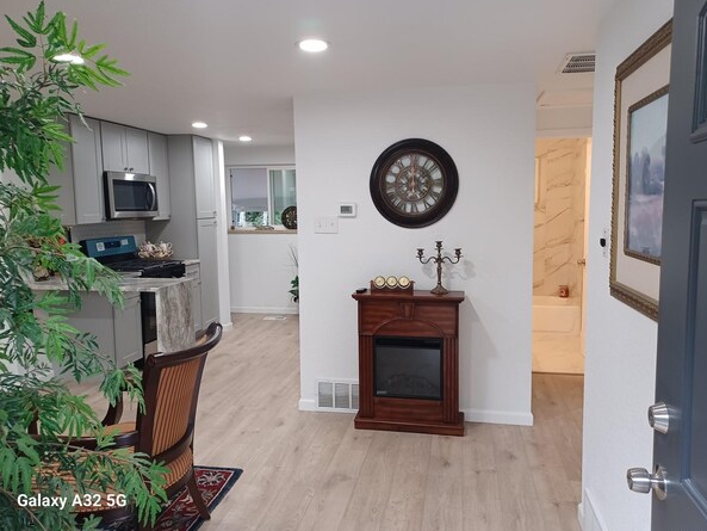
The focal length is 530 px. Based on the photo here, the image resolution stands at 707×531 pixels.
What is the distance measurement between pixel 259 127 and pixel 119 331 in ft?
7.42

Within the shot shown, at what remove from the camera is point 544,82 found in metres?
3.36

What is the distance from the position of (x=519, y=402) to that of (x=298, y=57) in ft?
8.44

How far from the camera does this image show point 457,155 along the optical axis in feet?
11.4

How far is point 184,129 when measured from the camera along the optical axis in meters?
5.33

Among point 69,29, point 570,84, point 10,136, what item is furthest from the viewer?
point 570,84

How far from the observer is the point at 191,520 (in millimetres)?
2511

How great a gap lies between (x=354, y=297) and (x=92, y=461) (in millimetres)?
2311

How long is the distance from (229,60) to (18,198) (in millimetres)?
1916

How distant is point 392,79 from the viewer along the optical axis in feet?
10.6

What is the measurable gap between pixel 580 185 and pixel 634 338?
465 cm

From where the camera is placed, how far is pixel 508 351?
3537mm

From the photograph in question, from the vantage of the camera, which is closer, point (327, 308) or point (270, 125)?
point (327, 308)

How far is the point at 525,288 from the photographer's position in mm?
3457

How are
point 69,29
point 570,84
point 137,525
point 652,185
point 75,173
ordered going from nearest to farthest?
1. point 652,185
2. point 137,525
3. point 69,29
4. point 570,84
5. point 75,173

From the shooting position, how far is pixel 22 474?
0.98 m

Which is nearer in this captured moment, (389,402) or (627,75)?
(627,75)

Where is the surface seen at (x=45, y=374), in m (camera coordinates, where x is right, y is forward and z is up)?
(-0.73, 1.27, -0.26)

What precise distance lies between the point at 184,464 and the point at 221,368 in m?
2.67

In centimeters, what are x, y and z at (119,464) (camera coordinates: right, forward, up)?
(-52, 120, -45)

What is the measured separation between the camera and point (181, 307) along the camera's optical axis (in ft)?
13.6

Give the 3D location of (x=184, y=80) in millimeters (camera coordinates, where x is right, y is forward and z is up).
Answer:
(-1024, 3223, 1119)

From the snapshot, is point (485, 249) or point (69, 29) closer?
point (69, 29)
